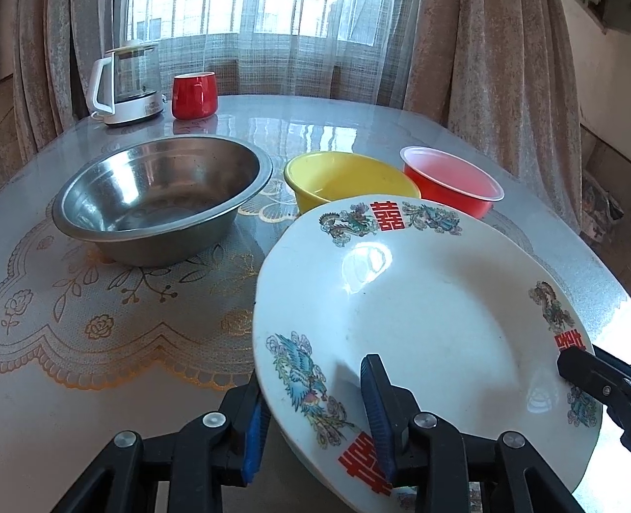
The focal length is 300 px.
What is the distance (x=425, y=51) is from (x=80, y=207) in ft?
3.375

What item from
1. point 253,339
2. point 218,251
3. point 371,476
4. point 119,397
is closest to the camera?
point 371,476

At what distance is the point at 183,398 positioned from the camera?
0.422 feet

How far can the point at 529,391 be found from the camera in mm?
127

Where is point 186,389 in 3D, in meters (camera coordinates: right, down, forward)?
(-0.066, 0.066, 0.133)

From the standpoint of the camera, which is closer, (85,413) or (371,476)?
(371,476)

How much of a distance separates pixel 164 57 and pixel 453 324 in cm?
109.5

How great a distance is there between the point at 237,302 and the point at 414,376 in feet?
0.371

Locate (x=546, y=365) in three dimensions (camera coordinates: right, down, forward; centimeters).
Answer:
(13.8, 6.1, 13.1)

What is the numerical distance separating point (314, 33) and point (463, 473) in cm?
112.5

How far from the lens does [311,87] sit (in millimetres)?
943

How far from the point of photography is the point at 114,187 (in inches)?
8.76

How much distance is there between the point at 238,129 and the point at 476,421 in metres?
0.487

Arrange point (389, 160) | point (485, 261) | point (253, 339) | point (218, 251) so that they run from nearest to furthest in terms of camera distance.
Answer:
point (253, 339) → point (485, 261) → point (218, 251) → point (389, 160)

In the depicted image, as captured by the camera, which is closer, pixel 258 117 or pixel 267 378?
pixel 267 378

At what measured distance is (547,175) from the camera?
0.957 metres

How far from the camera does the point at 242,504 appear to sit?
9.3 cm

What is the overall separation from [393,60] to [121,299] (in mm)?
1126

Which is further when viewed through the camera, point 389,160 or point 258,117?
point 258,117

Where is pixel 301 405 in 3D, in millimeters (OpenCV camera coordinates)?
(-4, 47, 87)

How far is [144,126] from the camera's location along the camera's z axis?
1.518 ft

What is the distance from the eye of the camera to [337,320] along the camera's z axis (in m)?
0.141

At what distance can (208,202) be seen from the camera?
0.258 m
